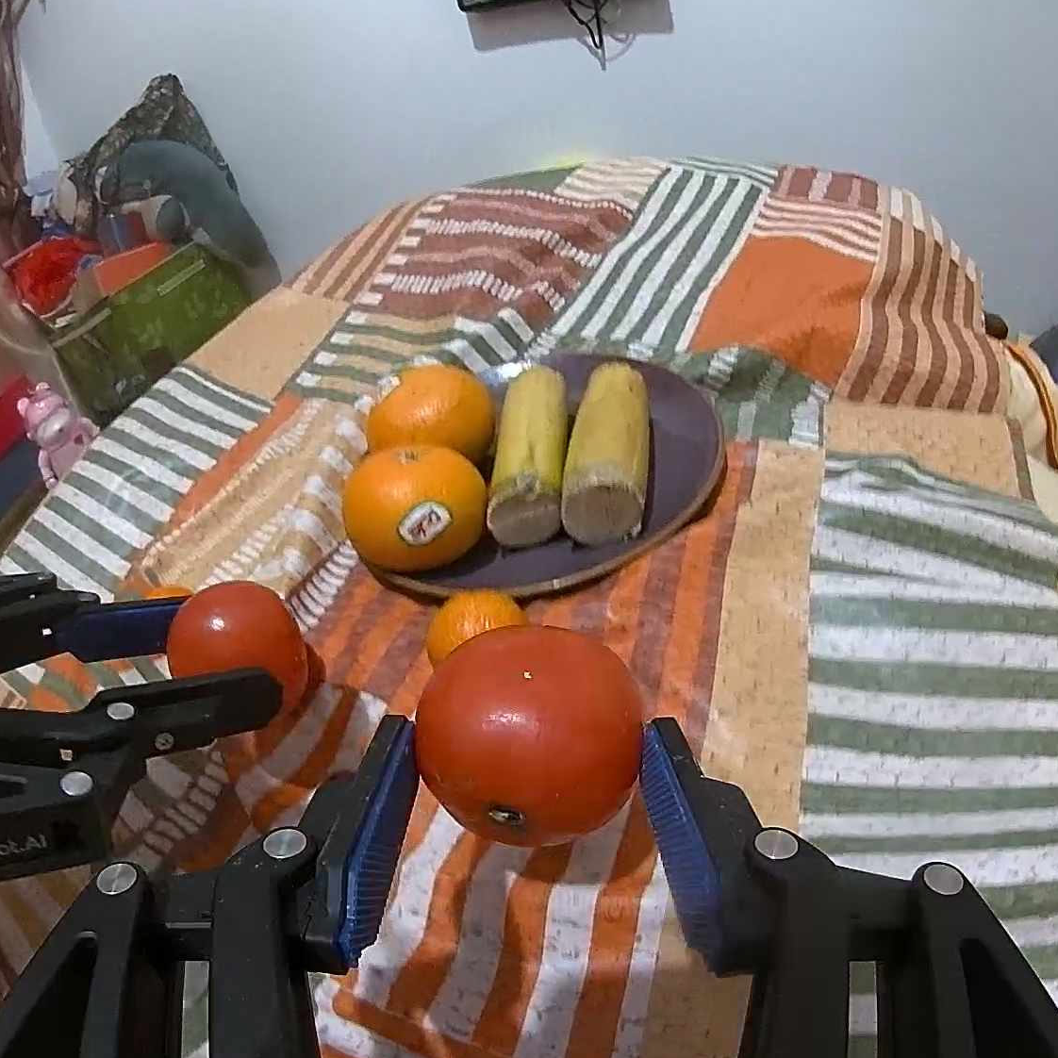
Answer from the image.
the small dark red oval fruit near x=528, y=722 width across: 4.6 centimetres
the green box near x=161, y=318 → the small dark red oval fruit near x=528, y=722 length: 156.9 centimetres
